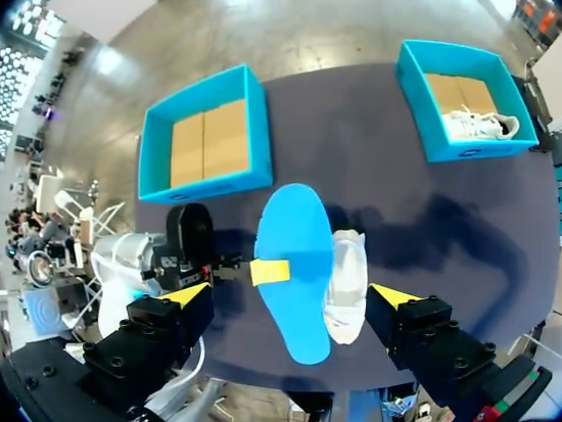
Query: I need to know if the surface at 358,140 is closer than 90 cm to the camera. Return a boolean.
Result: true
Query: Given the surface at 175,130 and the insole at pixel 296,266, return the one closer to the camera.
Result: insole at pixel 296,266
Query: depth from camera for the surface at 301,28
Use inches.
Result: 55.0
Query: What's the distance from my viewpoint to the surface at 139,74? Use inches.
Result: 78.8
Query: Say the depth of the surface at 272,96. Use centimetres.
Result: 57.3
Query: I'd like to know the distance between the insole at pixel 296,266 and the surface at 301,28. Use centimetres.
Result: 206.1
